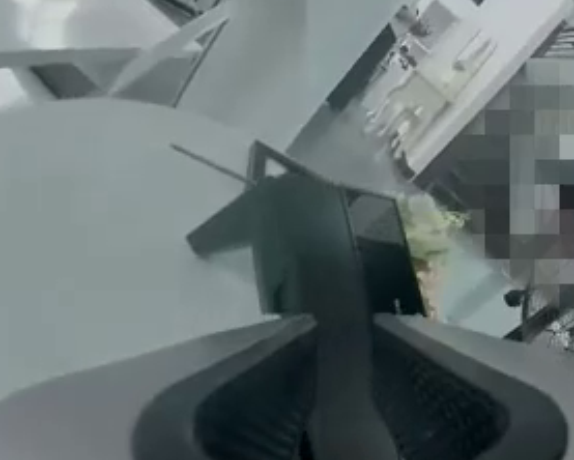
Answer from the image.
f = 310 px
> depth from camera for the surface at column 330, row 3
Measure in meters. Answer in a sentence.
The z-distance from the camera to the surface at column 330, row 3 is 0.417 m.
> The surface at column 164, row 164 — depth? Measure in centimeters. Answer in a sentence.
From the lens, the surface at column 164, row 164 is about 24.9 cm away.
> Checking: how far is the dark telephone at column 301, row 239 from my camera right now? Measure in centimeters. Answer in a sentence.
From where the picture was taken, the dark telephone at column 301, row 239 is about 14.3 cm away.
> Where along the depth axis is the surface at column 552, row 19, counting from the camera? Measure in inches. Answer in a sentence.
Looking through the camera, the surface at column 552, row 19 is about 57.9 in away.
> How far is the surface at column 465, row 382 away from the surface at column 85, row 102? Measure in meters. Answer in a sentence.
From the surface at column 465, row 382 to the surface at column 85, row 102 it is 0.307 m.
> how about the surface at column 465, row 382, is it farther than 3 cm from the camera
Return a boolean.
True
